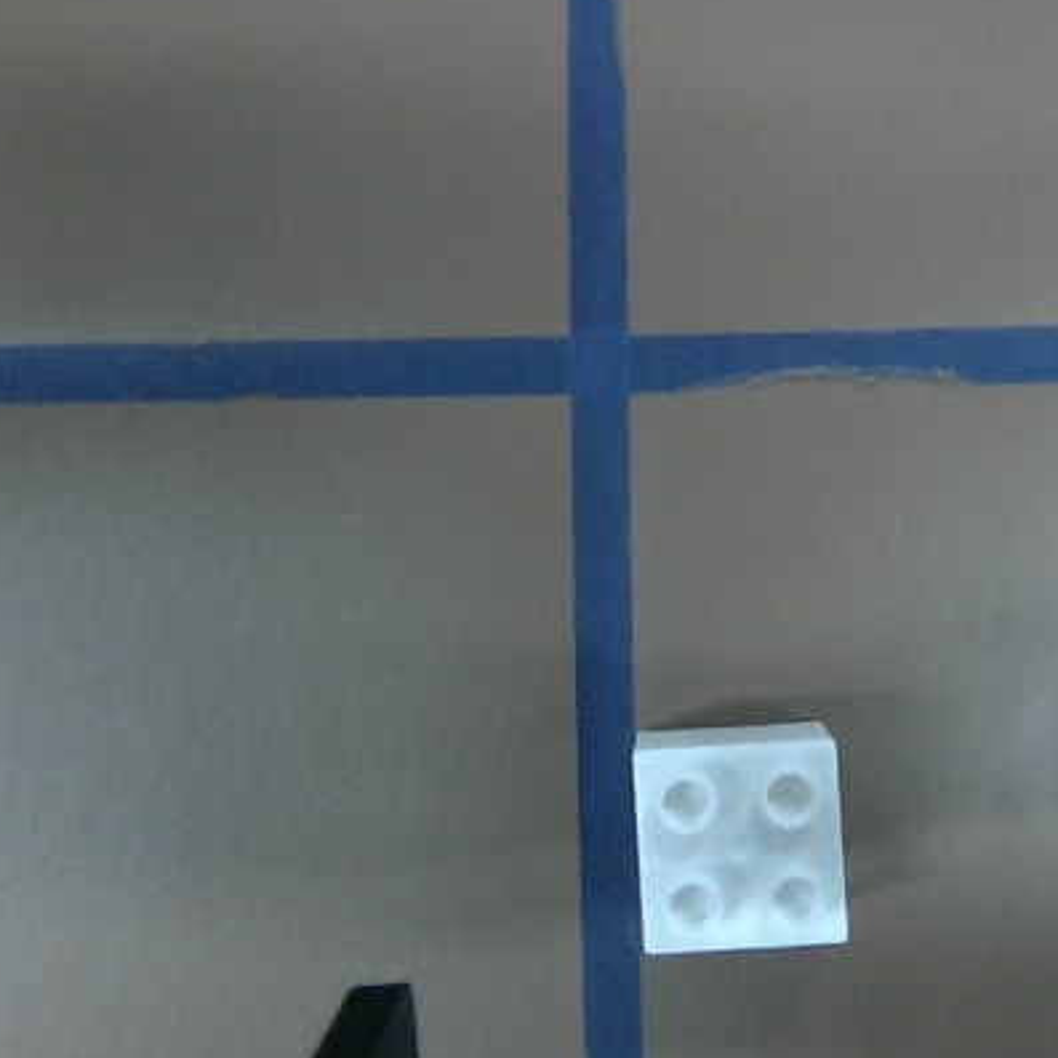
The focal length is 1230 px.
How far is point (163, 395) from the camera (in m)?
0.213
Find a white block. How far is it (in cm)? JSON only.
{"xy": [739, 808], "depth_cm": 19.6}
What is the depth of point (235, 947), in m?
0.216
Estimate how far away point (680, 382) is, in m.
0.216
